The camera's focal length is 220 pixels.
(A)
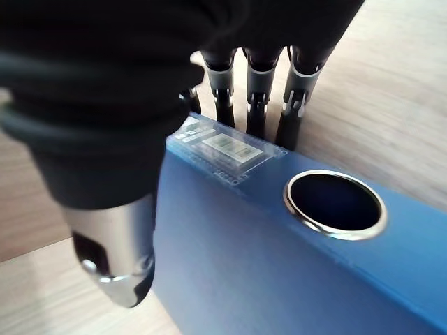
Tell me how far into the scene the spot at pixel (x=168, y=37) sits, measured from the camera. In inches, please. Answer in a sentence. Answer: It's roughly 2 inches from the lens.
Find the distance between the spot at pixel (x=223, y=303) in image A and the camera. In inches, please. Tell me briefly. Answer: Maybe 6 inches.
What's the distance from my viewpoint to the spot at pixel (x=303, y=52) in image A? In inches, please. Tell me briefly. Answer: Looks like 4 inches.
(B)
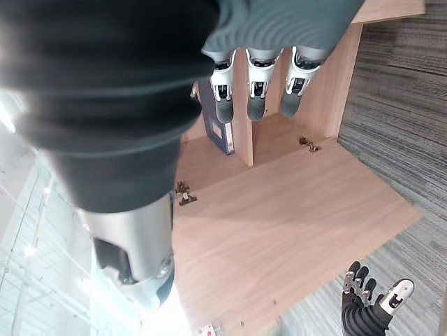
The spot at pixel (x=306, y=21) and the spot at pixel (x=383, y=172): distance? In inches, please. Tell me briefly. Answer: Roughly 36 inches in a straight line.
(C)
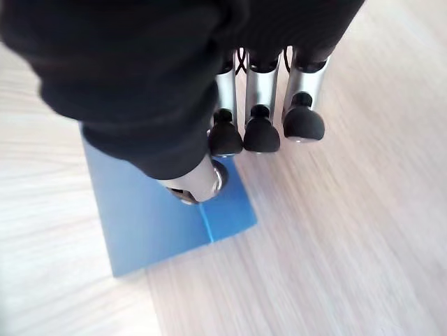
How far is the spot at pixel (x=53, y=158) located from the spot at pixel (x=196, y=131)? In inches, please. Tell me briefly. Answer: Somewhere around 14 inches.
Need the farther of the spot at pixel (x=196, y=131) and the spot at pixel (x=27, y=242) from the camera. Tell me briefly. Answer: The spot at pixel (x=27, y=242), I'd say.
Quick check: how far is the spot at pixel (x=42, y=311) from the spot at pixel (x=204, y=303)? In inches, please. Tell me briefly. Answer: Straight line: 7 inches.
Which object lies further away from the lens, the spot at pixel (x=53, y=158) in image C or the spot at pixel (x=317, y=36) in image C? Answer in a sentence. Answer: The spot at pixel (x=53, y=158) in image C is more distant.
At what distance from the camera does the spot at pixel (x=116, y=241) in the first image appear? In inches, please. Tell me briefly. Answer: Roughly 3 inches.
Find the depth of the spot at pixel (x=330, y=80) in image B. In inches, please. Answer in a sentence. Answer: I'd estimate 30 inches.
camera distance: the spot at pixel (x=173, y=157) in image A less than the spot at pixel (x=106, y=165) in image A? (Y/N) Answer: N.
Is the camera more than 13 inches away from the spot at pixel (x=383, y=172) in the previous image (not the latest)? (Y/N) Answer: Y.
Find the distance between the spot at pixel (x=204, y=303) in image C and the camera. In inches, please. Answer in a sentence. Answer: The camera is 10 inches from the spot at pixel (x=204, y=303) in image C.
